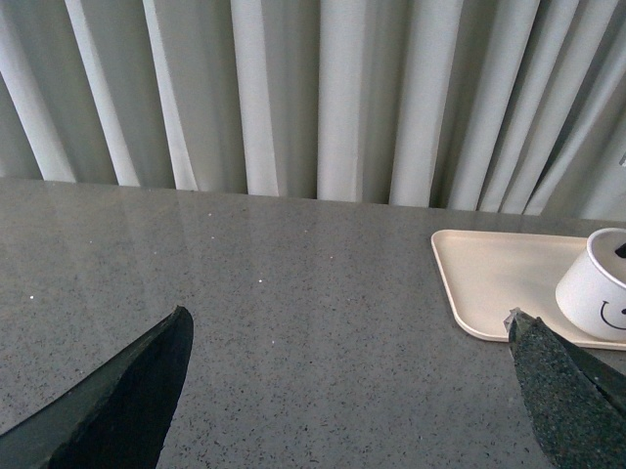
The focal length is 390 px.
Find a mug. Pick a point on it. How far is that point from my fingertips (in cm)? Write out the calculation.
Where the fingertips would meet: at (346, 322), depth ≈ 10.2 cm
Mug: at (592, 288), depth ≈ 39.8 cm
Ahead = object depth − fingertip depth = 39.8 − 10.2 = 29.6 cm
Right of the fingertips ≈ 27.9 cm
Down from the fingertips ≈ 2.9 cm
Distance = √(ahead² + right² + down²) = √(29.6² + 27.9² + 2.9²) = 40.8 cm
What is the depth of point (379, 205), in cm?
69.5
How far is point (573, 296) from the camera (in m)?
0.422
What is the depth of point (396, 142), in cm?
65.6
